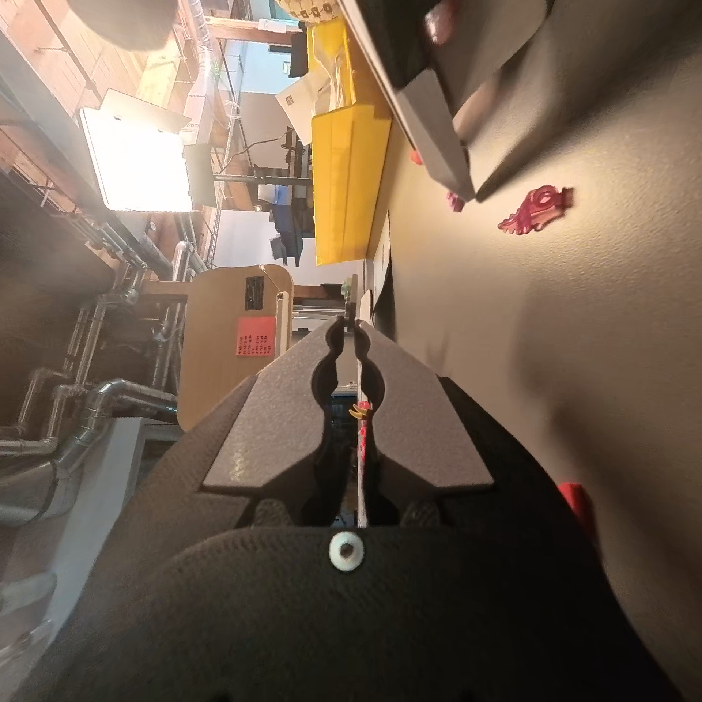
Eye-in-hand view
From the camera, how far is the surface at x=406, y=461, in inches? Around 2.7 in.
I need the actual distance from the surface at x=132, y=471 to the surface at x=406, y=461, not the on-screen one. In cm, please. Around 333.6 cm, point to point.
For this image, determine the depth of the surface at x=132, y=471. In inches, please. Close to 101.9 in.
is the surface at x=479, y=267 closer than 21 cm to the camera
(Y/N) Y
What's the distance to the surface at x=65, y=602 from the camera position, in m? Maybe 2.230 m.
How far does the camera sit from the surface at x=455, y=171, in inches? It's about 5.5 in away.
